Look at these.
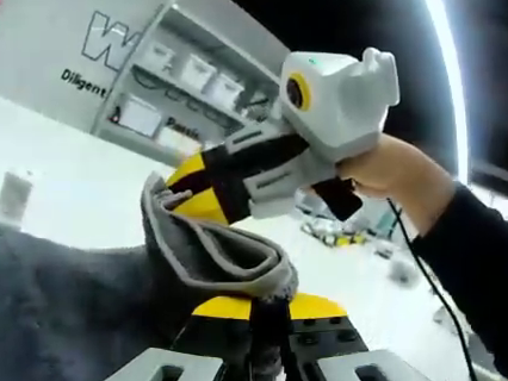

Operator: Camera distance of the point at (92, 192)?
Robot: It's roughly 0.40 meters from the lens.
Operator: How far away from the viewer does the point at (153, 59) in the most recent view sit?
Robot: The camera is 1.92 meters from the point at (153, 59) in the most recent view.
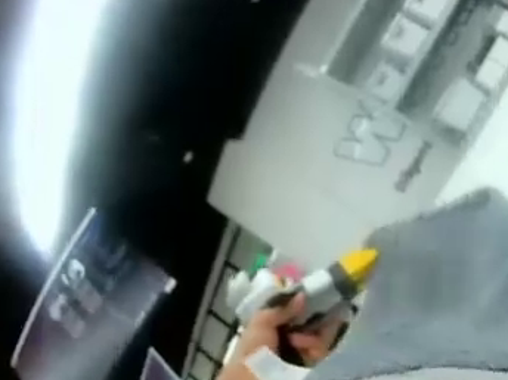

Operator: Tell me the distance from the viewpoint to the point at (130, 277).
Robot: I'd say 0.73 meters.
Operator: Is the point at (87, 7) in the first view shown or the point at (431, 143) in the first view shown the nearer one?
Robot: Pretty sure it's the point at (87, 7) in the first view shown.
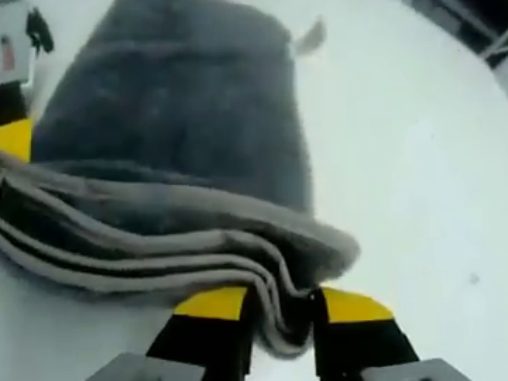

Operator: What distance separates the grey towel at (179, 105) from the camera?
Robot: Around 0.20 meters.
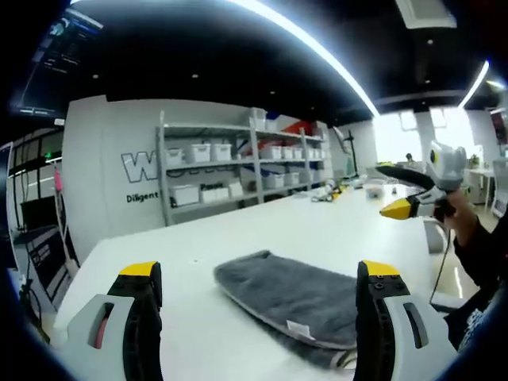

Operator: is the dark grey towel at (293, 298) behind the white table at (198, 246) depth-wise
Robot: no
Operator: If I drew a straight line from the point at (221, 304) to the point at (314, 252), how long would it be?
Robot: Around 0.31 meters.
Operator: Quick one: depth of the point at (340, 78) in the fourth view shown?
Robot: It's roughly 3.06 meters from the lens.
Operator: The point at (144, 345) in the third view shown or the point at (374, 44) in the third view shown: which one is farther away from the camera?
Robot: Looks like the point at (374, 44) in the third view shown.
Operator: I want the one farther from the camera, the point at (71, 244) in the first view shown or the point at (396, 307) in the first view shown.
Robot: The point at (396, 307) in the first view shown is more distant.
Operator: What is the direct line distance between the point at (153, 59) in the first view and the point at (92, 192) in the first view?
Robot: About 2.02 meters apart.
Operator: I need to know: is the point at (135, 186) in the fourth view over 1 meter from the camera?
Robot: yes
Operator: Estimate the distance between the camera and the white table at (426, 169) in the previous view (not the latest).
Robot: The white table at (426, 169) in the previous view (not the latest) sits about 0.31 meters away.
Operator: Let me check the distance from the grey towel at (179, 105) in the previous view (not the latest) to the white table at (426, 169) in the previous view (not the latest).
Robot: Best guess: 0.28 meters.
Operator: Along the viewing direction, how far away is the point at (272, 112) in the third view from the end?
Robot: 3.59 meters or so.
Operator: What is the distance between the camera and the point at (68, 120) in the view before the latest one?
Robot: The depth is 0.17 meters.
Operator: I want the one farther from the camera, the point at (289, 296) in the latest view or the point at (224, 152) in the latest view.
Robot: The point at (224, 152) in the latest view is the farther one.
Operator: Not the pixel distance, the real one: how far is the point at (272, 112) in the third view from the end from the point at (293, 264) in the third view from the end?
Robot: That's roughly 1.87 meters.
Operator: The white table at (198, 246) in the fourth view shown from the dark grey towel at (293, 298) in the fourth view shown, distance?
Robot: It's about 0.46 meters.
